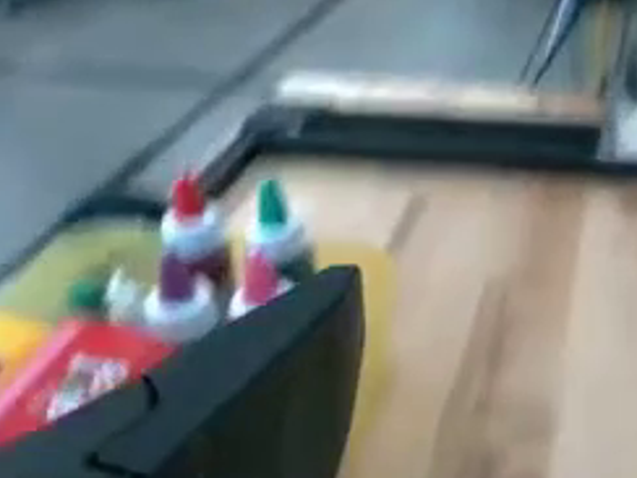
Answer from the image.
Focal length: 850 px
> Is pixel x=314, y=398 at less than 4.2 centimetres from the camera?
No.
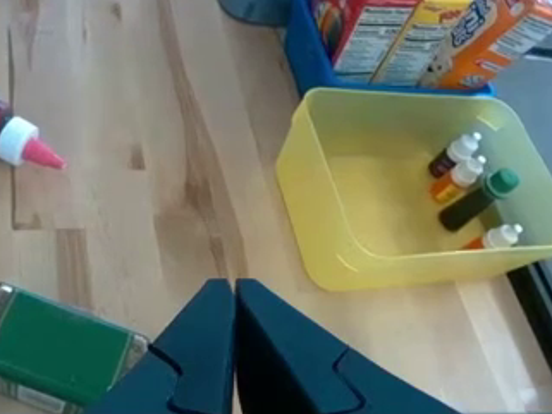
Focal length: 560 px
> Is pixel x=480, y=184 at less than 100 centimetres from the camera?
Yes.
